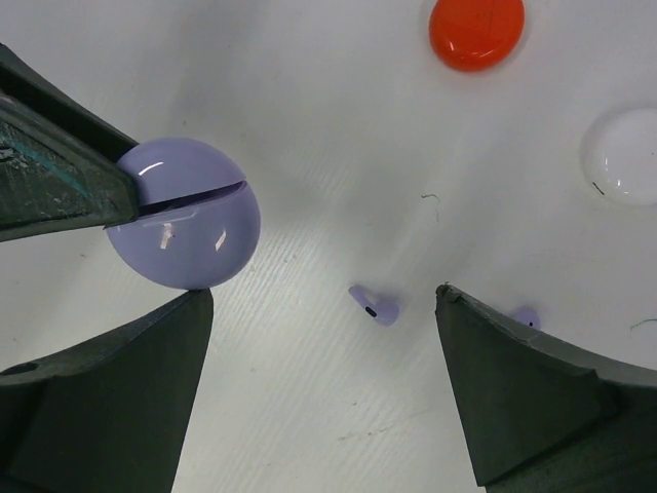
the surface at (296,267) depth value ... 26 cm
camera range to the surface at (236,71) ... 26 cm
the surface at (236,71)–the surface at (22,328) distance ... 25 cm
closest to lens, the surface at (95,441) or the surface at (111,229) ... the surface at (95,441)
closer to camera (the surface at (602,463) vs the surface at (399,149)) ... the surface at (602,463)
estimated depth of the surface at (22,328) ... 30 cm
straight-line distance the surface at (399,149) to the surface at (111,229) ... 17 cm
